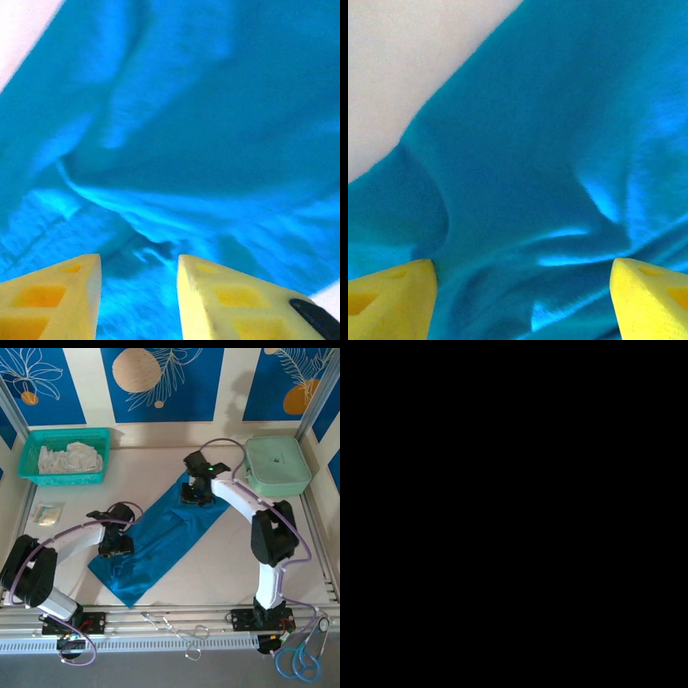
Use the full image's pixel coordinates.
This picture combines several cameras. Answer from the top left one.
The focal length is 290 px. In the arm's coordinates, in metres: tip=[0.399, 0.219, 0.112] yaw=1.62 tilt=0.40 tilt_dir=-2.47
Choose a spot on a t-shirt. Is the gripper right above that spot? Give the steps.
T-shirt: pixel (210, 101)
Going straight down, the gripper lands at: (173, 200)
Error right in the image ≈ 0.020 m
Error up in the image ≈ 0.061 m
Image right, in the arm's axes = (cos(yaw), sin(yaw)) = (cos(1.62), sin(1.62)) = (-0.049, 0.999)
Image up, in the arm's axes = (-sin(yaw), cos(yaw)) = (-0.999, -0.049)
Move = error right × image right + error up × image up = 0.020 × (-0.049, 0.999) + 0.061 × (-0.999, -0.049) = (-0.062, 0.017) m
Target = tip + move = (0.399, 0.219) + (-0.062, 0.017) = (0.337, 0.236) m
Distance to move = √((-0.062)² + 0.017²) = 0.064 m
Lined up (within 0.02 m)? 0.064 ≥ 0.02, so no
